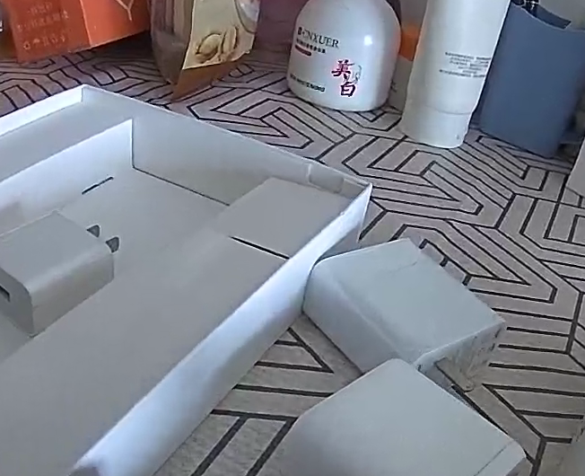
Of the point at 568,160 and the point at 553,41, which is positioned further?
the point at 568,160

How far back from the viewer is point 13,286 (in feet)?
0.733

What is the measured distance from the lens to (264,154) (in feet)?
0.997

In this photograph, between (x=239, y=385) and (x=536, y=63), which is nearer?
(x=239, y=385)

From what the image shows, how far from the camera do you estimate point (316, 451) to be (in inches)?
7.00

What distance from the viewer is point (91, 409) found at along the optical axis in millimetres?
165

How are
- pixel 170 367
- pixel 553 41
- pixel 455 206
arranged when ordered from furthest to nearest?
pixel 553 41
pixel 455 206
pixel 170 367

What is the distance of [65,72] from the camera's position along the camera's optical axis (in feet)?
1.548

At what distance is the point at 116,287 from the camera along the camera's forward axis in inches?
8.53

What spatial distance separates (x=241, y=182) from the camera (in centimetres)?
31.5

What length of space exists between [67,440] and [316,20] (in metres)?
0.363

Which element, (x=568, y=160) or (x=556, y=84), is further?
(x=568, y=160)

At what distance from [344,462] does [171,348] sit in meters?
0.060

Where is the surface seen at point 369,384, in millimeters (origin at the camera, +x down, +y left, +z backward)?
(44, -23, -196)

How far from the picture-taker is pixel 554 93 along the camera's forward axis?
44.4 cm

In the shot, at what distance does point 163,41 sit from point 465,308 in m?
0.303

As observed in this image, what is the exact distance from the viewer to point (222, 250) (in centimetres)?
24.3

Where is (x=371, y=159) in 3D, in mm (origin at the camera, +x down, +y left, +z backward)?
(-49, -48, -408)

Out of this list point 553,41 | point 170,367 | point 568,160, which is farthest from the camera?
point 568,160

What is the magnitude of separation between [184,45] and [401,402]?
0.308 meters

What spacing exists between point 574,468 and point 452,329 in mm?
66

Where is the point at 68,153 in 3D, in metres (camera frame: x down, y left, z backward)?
(-0.042, 0.104, -0.299)

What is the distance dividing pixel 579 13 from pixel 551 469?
1.269 feet
